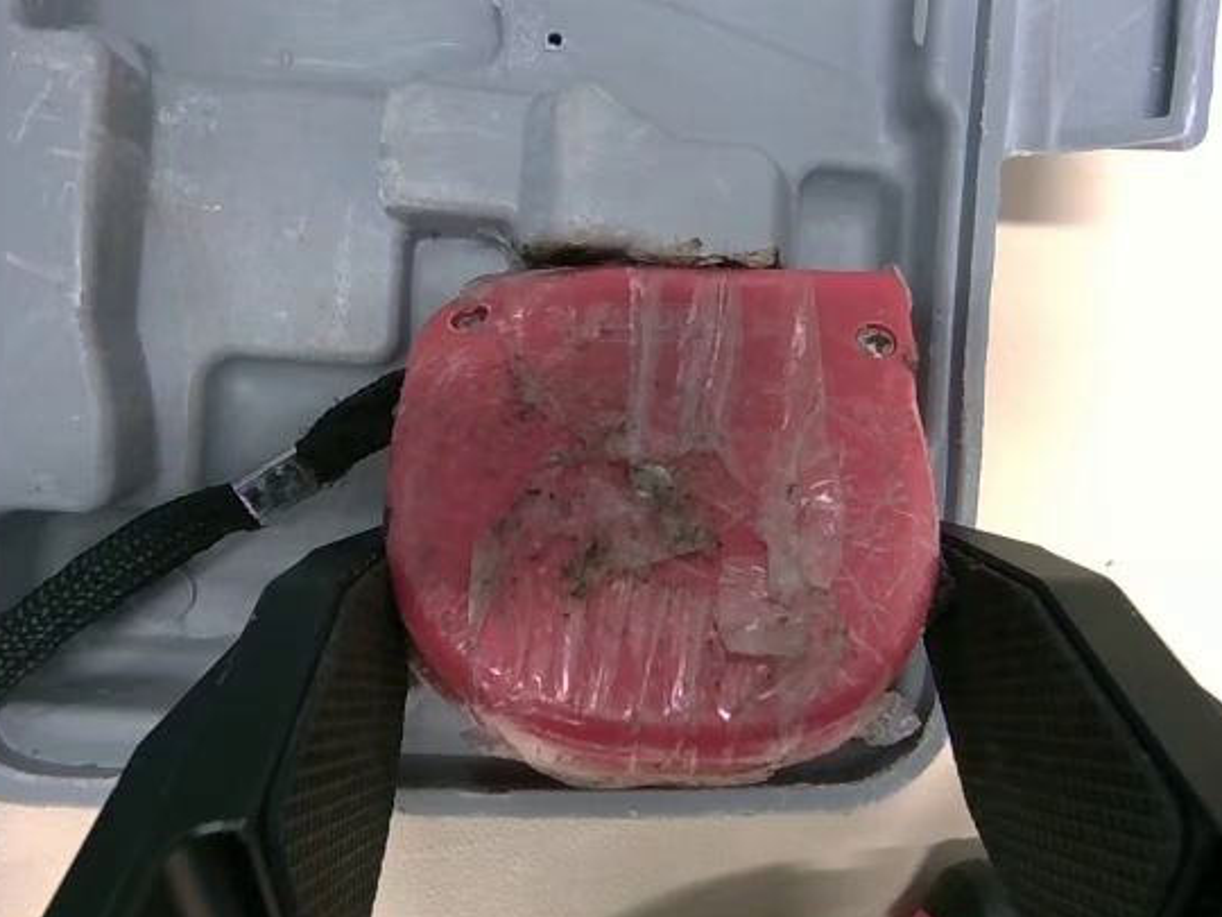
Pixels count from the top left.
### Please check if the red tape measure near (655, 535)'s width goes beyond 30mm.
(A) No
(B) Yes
B

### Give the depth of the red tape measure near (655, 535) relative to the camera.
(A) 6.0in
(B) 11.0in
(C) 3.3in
C

